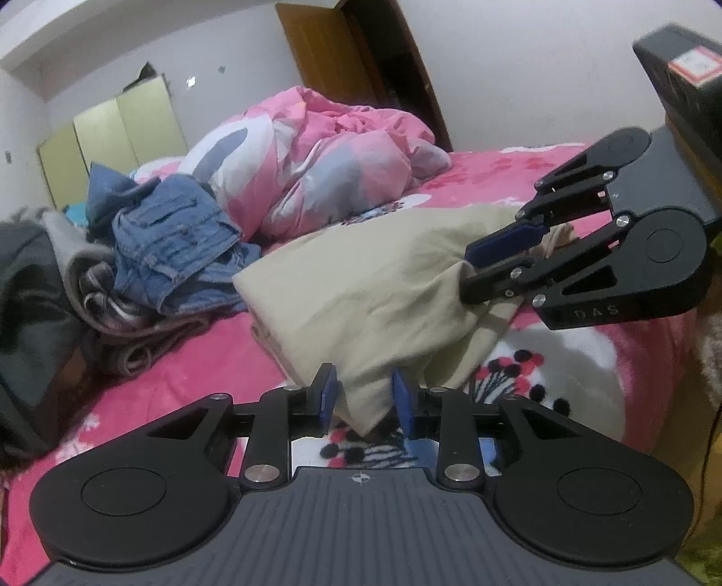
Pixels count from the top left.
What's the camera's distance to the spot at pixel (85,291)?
Depth: 12.5 inches.
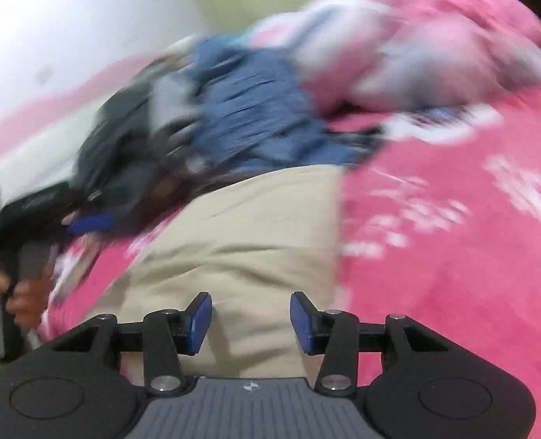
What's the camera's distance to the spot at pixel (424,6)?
Depth: 21.0 inches.
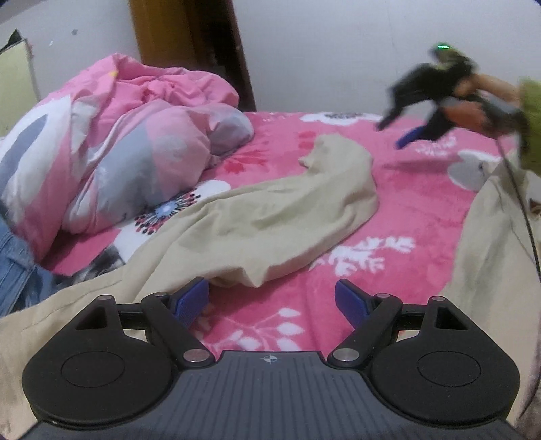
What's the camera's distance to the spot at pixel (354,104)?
Depth: 55.8 inches.
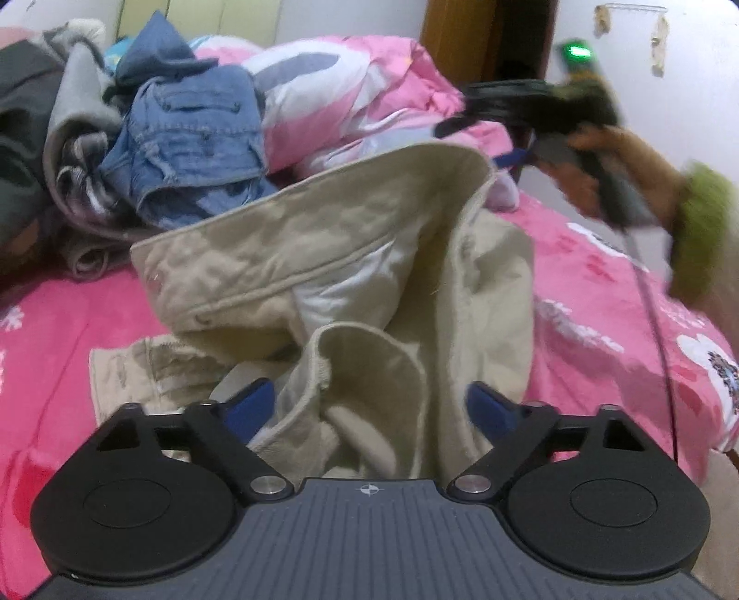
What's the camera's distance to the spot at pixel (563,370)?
Depth: 10.5 inches.
